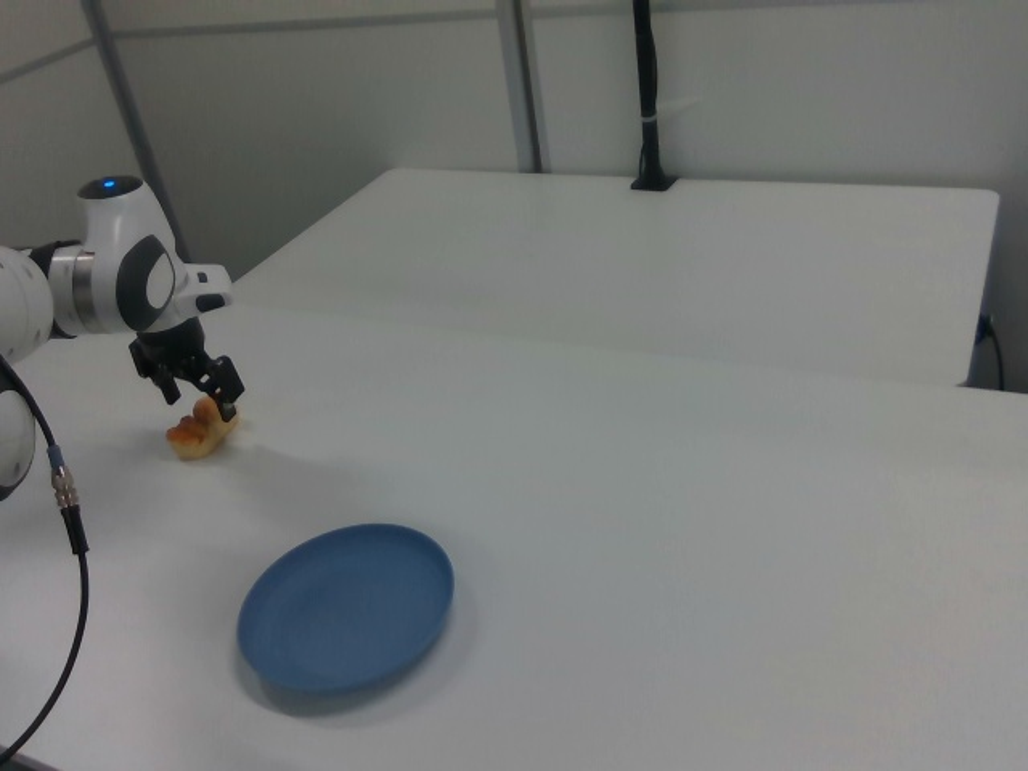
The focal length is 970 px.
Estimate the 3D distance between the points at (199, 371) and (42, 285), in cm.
41.0
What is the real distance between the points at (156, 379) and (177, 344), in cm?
12.2
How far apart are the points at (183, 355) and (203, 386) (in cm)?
5.4
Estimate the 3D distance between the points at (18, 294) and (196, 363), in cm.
43.6
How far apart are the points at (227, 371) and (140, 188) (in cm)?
26.0
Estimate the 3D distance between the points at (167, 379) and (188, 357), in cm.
11.1
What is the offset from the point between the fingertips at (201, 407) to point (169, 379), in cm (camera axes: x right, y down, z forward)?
-4.1, -3.7, -0.7
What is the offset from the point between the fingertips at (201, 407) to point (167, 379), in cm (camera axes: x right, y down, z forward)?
-4.2, -3.7, -0.9
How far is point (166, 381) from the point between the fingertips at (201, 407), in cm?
5.7
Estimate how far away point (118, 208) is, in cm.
105.1
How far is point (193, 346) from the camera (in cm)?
121.1
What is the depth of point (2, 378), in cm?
69.4
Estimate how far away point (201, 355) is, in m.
1.228
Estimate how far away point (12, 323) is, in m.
0.783
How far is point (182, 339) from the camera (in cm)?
119.4
